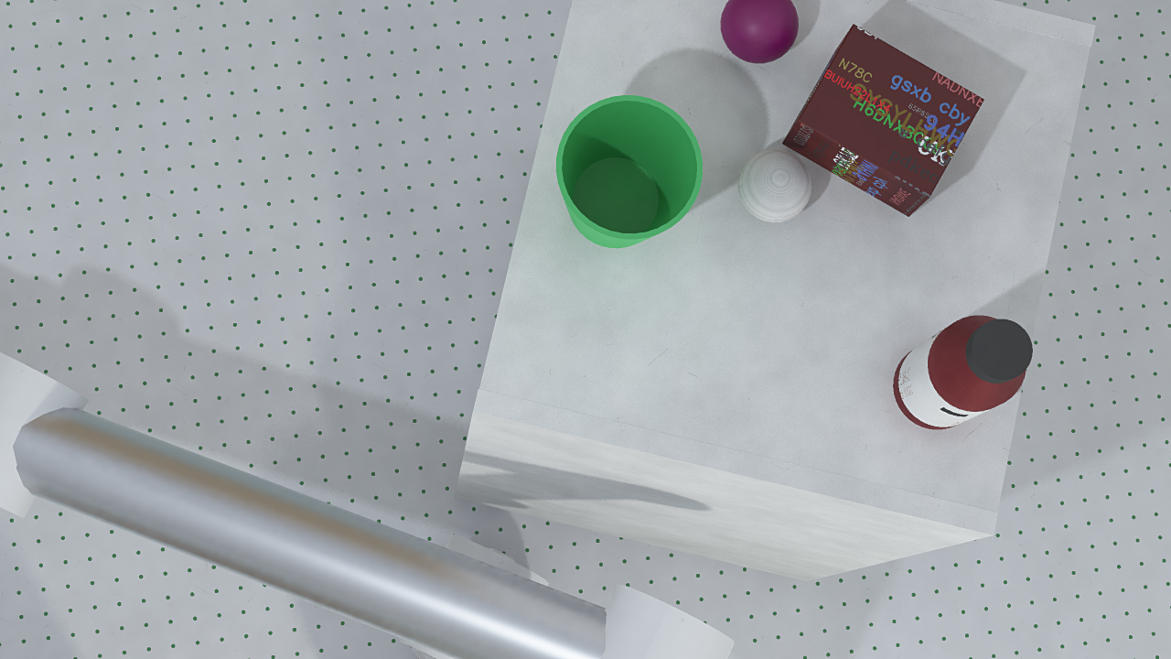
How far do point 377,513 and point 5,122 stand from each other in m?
0.43

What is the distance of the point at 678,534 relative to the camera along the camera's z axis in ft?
5.51

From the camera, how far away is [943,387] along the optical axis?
1.14 metres

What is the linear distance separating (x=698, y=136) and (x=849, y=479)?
205 mm

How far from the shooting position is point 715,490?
1330 mm

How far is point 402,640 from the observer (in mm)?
1680

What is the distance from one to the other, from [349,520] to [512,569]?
25.7cm

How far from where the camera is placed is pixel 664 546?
181.2cm

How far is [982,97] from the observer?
1.27m

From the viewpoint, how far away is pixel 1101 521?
72.84 inches

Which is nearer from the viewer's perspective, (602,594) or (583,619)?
(583,619)

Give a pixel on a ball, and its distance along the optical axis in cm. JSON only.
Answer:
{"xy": [774, 185], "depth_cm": 121.6}

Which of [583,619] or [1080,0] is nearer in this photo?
[583,619]

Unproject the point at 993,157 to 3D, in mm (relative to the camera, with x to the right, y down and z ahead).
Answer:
(226, -95, 1268)

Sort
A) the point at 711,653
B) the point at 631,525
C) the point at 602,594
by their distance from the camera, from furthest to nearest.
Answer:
the point at 602,594 → the point at 631,525 → the point at 711,653

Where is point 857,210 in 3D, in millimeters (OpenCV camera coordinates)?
(150, -65, 1258)

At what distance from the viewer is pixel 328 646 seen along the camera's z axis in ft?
5.87

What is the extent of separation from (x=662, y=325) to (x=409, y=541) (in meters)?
0.28
